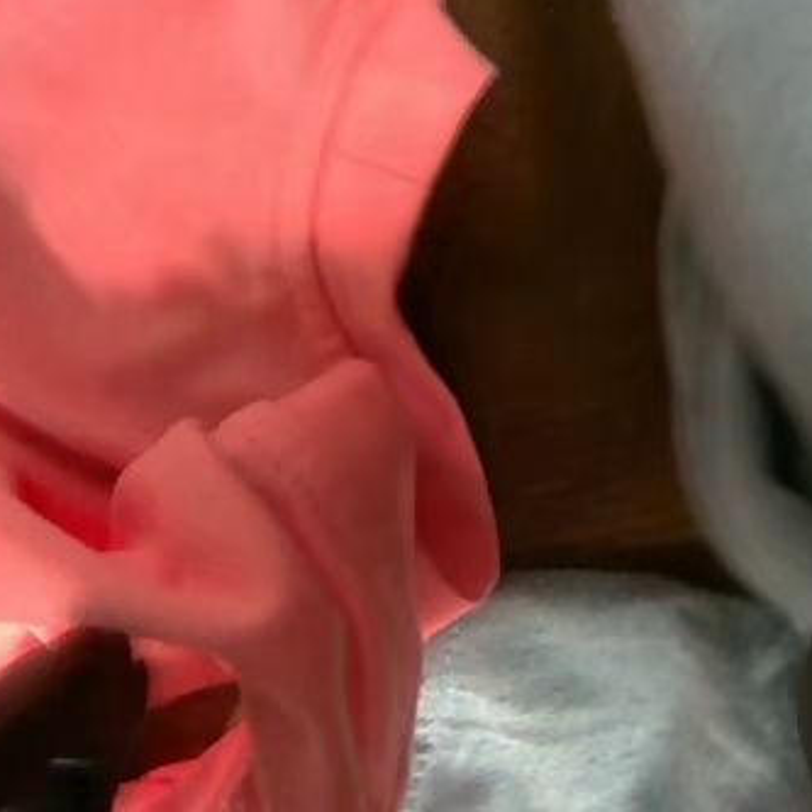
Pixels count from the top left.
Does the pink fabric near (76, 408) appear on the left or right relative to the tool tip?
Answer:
Left
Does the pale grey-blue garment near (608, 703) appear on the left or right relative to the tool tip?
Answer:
Right
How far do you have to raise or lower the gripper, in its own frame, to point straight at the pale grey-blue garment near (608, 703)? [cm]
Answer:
2.6 cm down
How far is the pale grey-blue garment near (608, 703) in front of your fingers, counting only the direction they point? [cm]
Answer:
1.8 cm
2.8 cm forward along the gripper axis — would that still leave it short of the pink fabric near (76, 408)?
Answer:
Yes
